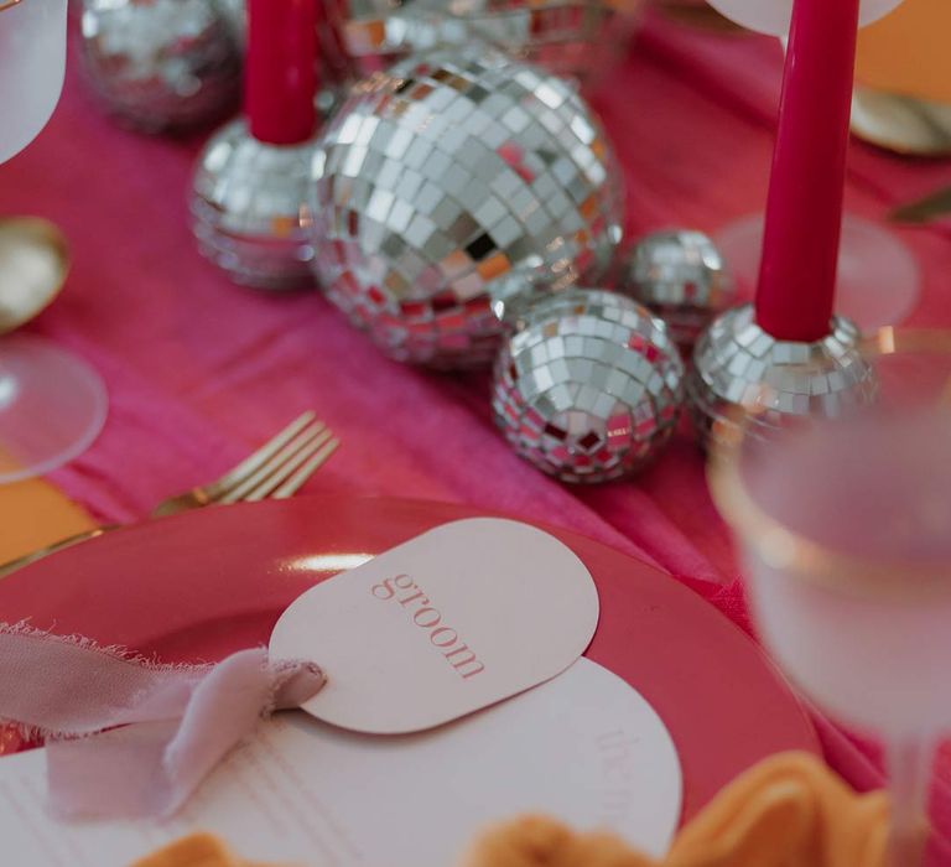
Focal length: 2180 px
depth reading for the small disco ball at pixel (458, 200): 64.7 centimeters
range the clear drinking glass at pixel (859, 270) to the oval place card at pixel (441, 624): 24.4 centimeters
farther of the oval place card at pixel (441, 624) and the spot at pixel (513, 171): the spot at pixel (513, 171)
